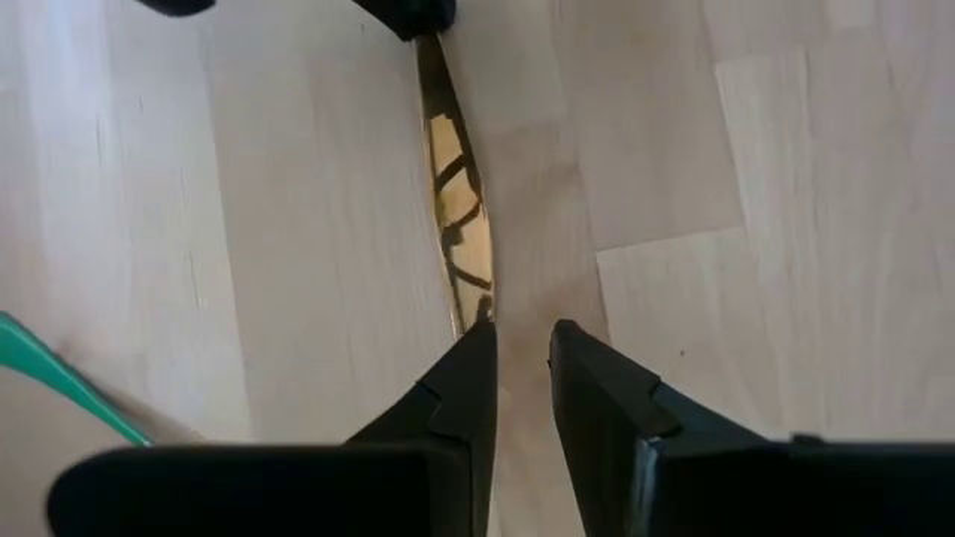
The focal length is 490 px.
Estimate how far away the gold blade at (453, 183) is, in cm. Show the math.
Actual span ≈ 1.8 cm
Edges: (432, 187), (481, 178)
Apparent span = √((481 − 432)² + (187 − 178)²) = 50 px
Distance from the camera = focal length × actual span ÷ apparent span = 490 × 1.8 ÷ 50 = 17.6 cm
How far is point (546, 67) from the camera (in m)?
0.17
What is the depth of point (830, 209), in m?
0.14
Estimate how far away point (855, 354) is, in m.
0.14
